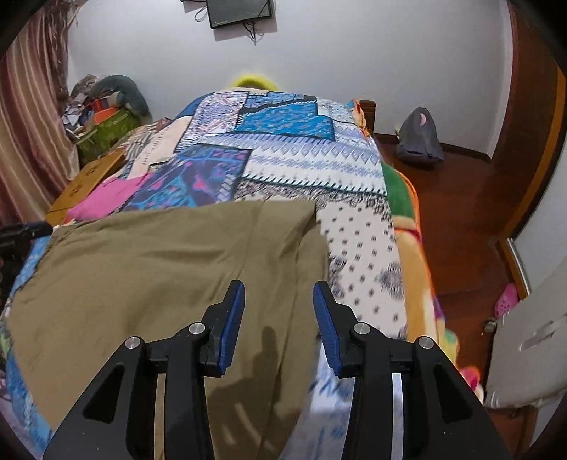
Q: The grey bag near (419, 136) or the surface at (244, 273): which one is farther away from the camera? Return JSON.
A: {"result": "grey bag near (419, 136)"}
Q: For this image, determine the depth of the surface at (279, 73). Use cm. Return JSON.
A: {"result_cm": 116.3}
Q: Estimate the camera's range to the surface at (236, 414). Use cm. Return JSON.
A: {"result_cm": 11.6}
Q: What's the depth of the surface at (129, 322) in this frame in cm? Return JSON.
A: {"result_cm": 14.8}
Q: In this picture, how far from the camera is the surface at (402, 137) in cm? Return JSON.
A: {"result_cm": 119.9}
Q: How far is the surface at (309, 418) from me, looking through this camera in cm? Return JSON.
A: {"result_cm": 12.8}
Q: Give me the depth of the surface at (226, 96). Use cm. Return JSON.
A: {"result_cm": 64.6}
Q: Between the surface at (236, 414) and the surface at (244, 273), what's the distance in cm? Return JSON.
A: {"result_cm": 12.6}
